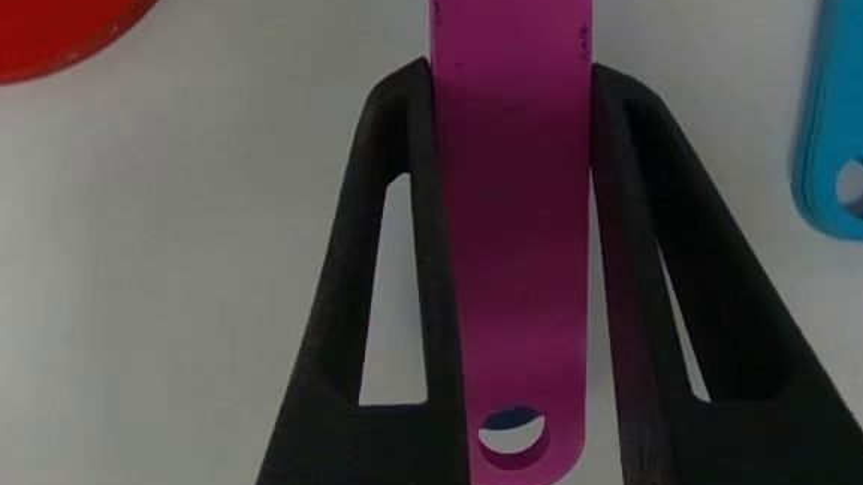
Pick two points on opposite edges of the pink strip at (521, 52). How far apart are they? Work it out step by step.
True size ≈ 1.9 cm
Edge pixels: (431, 52), (591, 52)
Size in the image = 591 - 431 = 160 px
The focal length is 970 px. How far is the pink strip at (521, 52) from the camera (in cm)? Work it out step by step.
Depth = focal length × true size / size in the image = 970 × 1.9 / 160 = 11.5 cm
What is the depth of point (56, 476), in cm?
14.6
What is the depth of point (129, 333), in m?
0.148
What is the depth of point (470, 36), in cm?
11.7
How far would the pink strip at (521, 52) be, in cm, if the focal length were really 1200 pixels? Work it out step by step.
Depth = focal length × true size / size in the image = 1200 × 1.9 / 160 = 14.2 cm
